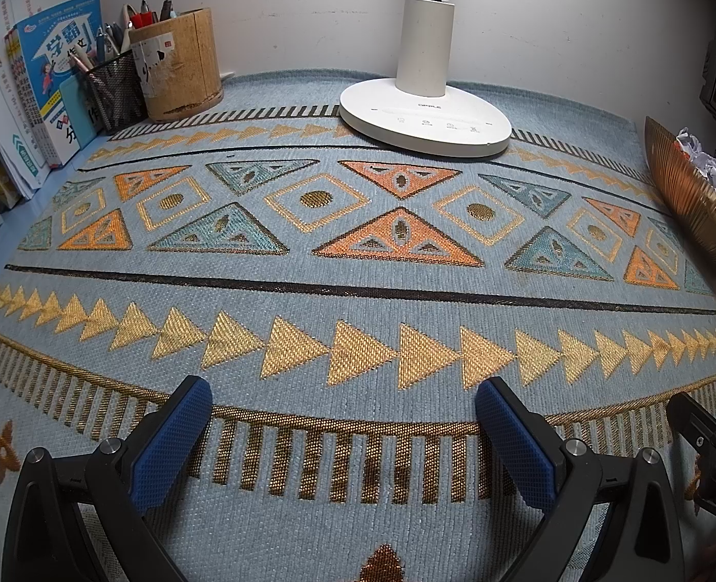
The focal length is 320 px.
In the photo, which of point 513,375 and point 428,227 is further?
point 428,227

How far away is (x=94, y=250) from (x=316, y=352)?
16.4 centimetres

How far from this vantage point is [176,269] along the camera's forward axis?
0.144 meters

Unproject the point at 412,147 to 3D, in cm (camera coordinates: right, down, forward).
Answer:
(3.9, -10.2, 20.7)

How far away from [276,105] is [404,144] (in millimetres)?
153

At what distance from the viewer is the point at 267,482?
3.59 inches

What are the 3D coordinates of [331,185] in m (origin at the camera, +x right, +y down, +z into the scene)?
(-0.016, -0.065, 0.186)

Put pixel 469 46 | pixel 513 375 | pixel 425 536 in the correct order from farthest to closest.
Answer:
pixel 469 46 > pixel 513 375 > pixel 425 536

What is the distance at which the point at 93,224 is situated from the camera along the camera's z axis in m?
0.165

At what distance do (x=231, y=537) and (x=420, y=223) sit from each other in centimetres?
17.0

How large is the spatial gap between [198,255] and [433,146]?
0.169m

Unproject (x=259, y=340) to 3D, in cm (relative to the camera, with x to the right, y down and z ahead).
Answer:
(-4.0, 2.1, 12.4)

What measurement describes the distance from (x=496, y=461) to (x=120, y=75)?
46.6cm

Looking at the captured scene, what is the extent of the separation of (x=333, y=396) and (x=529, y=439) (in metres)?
0.070

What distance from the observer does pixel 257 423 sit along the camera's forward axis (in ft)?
0.340

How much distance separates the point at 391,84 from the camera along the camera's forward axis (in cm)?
26.9

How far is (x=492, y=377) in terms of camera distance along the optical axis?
0.110 metres

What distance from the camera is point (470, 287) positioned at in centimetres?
14.4

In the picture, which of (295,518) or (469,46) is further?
(469,46)

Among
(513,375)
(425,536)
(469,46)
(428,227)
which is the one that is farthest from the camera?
(469,46)

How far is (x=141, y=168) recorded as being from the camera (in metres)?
0.205

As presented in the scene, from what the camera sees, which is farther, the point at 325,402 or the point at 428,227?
the point at 428,227

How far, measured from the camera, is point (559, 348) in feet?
0.411
